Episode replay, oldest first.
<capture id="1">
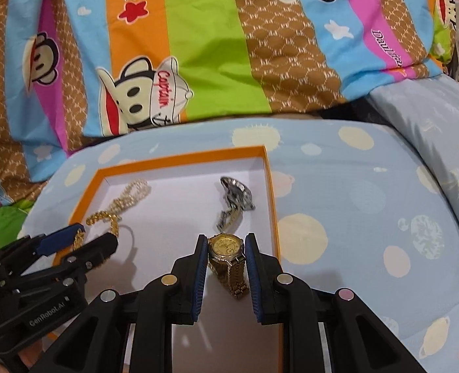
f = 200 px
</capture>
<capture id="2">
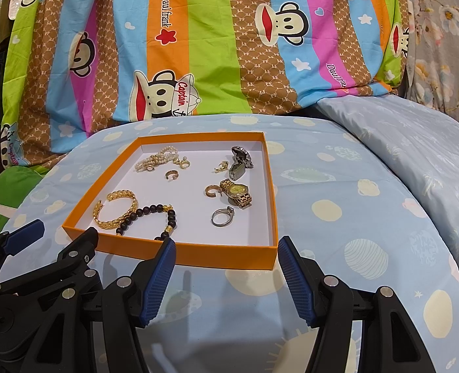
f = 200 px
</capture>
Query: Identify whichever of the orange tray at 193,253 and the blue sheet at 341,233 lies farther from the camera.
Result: blue sheet
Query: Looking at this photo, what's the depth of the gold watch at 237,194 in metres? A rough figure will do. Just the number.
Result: 0.21
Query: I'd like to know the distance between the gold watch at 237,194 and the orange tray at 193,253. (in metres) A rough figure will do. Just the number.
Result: 0.08
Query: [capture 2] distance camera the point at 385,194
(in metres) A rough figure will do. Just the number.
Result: 0.22
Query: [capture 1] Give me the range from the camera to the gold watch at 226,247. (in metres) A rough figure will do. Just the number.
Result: 0.12
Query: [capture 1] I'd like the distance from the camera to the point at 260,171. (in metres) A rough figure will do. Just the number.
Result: 0.21
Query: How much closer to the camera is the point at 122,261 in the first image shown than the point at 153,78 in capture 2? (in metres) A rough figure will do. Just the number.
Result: 0.34
